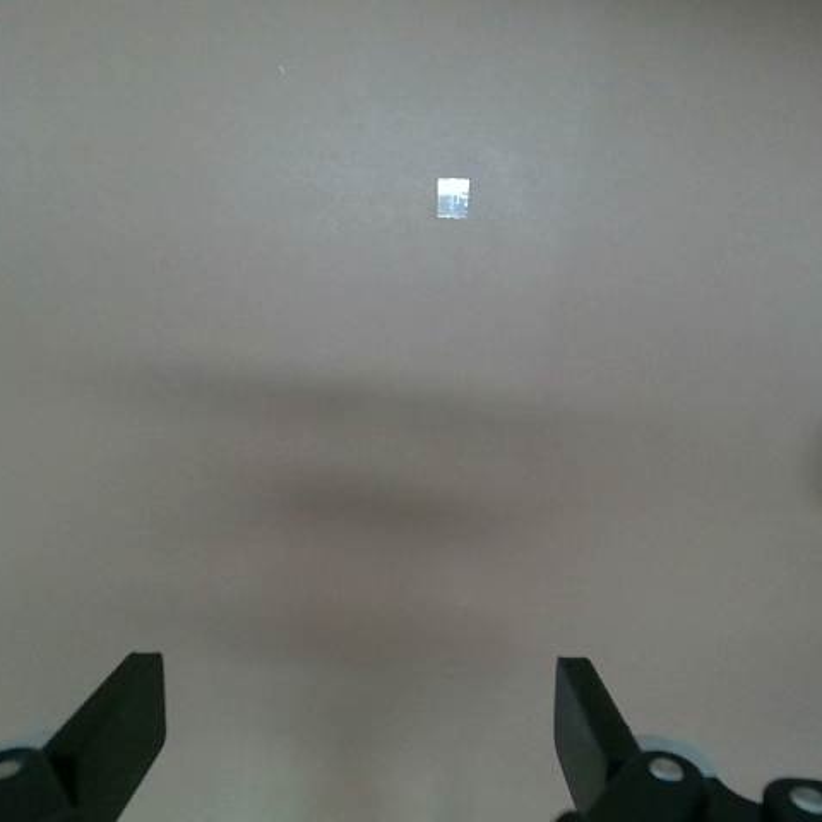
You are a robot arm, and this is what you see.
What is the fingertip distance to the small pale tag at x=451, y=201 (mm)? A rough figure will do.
428 mm
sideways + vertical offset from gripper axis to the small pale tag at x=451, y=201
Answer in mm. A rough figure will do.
right 46 mm and up 201 mm
